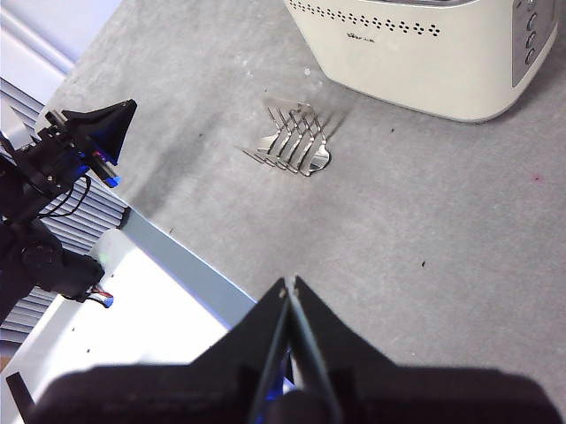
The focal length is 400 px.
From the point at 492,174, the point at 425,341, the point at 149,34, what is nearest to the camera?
the point at 425,341

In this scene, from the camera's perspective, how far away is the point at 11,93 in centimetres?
118.2

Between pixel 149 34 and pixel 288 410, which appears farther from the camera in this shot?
pixel 149 34

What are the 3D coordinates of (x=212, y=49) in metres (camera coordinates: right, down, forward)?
(-0.133, -0.277, 0.685)

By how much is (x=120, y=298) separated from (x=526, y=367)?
1.695 feet

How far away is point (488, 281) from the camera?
36.5 cm

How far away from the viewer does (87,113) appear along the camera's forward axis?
503 millimetres

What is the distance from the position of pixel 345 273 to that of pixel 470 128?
8.07 inches

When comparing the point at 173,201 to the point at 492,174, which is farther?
the point at 173,201

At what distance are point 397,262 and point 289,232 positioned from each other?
134 mm

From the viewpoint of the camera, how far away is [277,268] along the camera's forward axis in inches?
18.49

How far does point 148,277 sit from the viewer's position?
588mm

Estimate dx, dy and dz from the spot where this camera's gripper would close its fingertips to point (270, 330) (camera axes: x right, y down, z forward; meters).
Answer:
(-0.006, -0.002, -0.031)

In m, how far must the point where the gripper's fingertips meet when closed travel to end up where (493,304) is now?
0.300

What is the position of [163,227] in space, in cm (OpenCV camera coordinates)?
(-18.3, 2.4, 57.6)

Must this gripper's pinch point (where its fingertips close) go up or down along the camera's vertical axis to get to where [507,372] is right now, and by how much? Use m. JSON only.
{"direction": "down", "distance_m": 0.106}

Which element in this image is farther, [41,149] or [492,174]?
[41,149]

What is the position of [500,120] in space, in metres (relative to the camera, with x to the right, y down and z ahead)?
(0.218, -0.094, 0.417)

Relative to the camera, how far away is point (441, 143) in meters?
0.436

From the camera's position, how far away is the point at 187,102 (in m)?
0.663

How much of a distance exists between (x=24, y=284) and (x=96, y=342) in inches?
5.34

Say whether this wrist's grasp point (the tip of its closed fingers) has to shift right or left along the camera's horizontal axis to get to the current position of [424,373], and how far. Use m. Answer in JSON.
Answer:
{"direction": "right", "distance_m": 0.018}

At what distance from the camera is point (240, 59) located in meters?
0.642

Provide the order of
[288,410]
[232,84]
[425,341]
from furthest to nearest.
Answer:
[232,84]
[425,341]
[288,410]

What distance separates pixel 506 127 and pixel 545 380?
0.240 metres

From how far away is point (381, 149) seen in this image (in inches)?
18.38

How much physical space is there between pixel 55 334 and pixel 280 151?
450 mm
